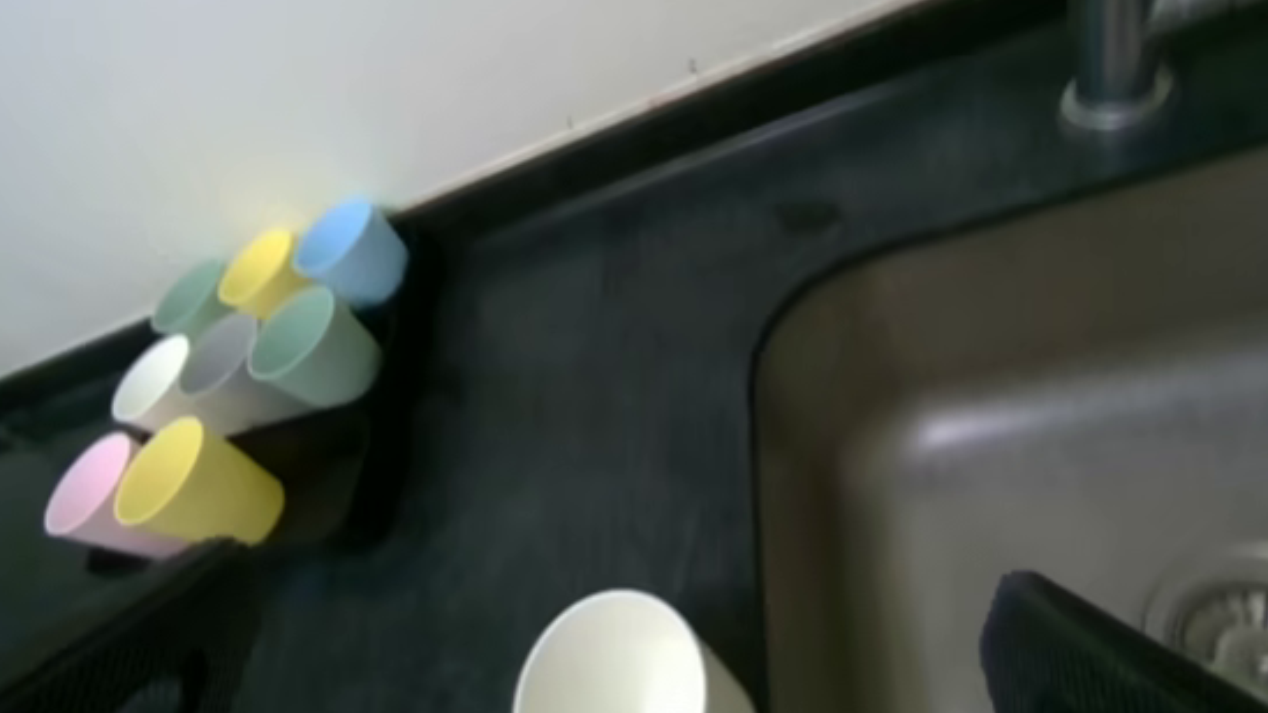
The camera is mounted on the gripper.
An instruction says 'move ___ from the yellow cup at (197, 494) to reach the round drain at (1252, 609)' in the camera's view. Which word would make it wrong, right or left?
left
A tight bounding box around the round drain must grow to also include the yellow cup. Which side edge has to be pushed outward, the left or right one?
left
